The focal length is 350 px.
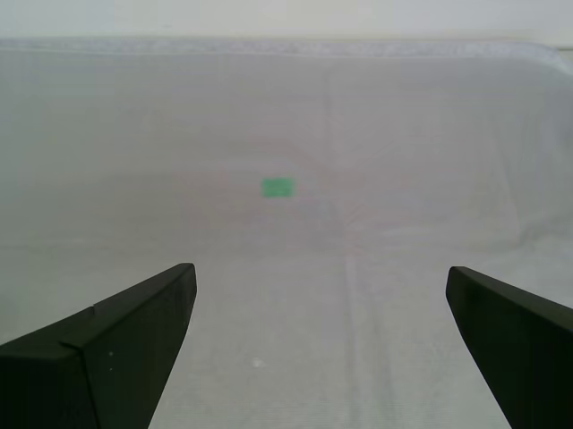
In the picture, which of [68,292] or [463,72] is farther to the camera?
[463,72]

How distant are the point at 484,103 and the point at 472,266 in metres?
0.19

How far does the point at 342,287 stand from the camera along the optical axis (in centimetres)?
28.5

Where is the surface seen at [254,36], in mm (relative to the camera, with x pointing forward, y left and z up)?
(389, 43, 203)

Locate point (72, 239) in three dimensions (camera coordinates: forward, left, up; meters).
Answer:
(0.289, 0.185, -0.019)

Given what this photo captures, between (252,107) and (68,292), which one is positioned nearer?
(68,292)

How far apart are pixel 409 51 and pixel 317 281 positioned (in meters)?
0.29

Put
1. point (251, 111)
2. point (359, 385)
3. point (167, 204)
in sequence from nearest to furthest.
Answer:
point (359, 385)
point (167, 204)
point (251, 111)

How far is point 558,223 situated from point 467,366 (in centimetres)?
16.5

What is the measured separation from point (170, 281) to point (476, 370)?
0.874 feet

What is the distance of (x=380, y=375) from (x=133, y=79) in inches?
14.44

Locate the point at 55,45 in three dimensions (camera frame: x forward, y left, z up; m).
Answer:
(0.374, 0.258, 0.187)

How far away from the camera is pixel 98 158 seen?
32.2cm

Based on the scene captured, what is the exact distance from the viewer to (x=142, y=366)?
76mm

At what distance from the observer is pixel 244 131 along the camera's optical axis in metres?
0.34

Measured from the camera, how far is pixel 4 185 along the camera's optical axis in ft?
1.00

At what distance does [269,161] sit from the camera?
33.0 centimetres

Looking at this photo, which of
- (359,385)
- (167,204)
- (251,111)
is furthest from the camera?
(251,111)

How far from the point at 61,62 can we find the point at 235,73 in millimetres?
185

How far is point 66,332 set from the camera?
63mm

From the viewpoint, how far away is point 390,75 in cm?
38.3

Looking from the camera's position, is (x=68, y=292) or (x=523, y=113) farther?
(x=523, y=113)

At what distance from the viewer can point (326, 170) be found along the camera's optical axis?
0.33 metres
